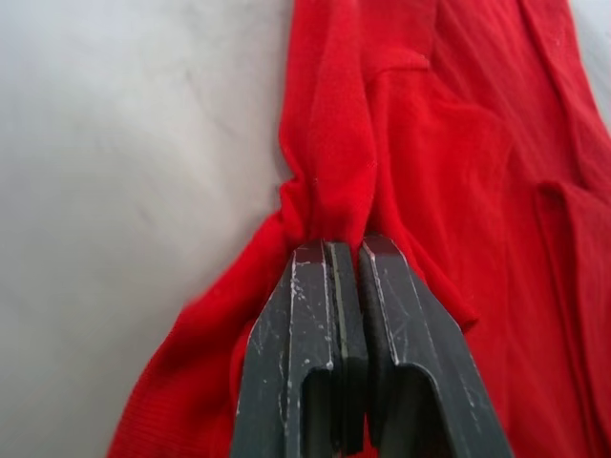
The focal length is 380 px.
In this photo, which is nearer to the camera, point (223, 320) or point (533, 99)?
point (223, 320)

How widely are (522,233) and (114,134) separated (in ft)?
0.488

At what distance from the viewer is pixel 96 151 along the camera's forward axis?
0.094 meters

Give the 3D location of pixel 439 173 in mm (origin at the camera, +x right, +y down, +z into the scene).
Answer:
(46, -18, 130)

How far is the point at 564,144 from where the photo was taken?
174 millimetres

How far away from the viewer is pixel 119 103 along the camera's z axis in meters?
0.101

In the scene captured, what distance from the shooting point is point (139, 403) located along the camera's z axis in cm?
7.1

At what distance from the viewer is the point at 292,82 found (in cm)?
11.6

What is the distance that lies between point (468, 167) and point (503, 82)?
64 millimetres

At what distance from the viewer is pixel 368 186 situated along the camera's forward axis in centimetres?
9.3

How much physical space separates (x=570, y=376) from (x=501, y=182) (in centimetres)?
7.7

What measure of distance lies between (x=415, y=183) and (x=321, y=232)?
47mm

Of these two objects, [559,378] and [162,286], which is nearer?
[162,286]

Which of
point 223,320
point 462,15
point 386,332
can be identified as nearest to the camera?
point 386,332

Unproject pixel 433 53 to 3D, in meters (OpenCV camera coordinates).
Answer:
(0.056, -0.074, 0.162)

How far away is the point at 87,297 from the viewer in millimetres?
83

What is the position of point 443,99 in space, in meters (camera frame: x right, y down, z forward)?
(0.056, -0.051, 0.151)

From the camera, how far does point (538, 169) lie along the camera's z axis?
0.163 m

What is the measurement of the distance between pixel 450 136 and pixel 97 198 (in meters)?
0.119

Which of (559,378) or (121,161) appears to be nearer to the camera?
(121,161)

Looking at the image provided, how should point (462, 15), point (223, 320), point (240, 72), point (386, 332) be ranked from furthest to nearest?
point (462, 15) → point (240, 72) → point (223, 320) → point (386, 332)

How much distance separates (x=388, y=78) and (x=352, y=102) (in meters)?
0.039

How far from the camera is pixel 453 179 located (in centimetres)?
13.1
